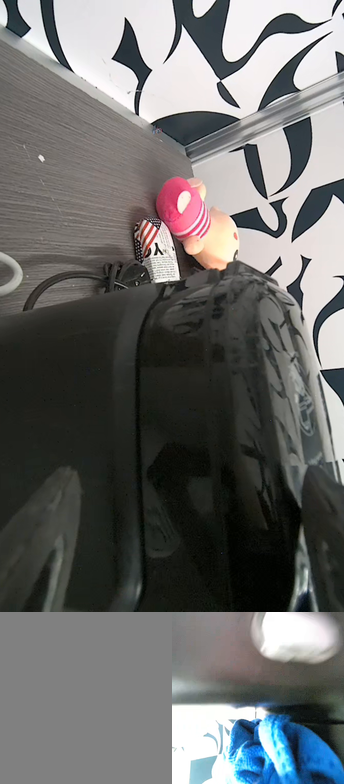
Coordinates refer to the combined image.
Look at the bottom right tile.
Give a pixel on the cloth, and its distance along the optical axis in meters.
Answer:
(271, 750), 0.056 meters

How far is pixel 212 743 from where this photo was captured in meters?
0.67

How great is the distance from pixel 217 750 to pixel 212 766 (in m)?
0.08

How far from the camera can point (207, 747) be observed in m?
0.65

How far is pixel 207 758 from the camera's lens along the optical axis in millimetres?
634

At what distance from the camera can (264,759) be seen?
63 mm

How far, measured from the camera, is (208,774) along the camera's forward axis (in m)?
0.61

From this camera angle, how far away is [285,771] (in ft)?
0.16

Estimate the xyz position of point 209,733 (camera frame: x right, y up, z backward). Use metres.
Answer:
(-0.296, -0.208, -0.682)

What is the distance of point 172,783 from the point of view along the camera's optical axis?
56.7 centimetres

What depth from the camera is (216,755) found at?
0.65 metres

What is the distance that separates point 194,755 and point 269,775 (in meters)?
0.73

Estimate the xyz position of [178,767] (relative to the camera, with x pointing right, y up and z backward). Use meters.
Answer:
(-0.418, -0.347, -0.595)
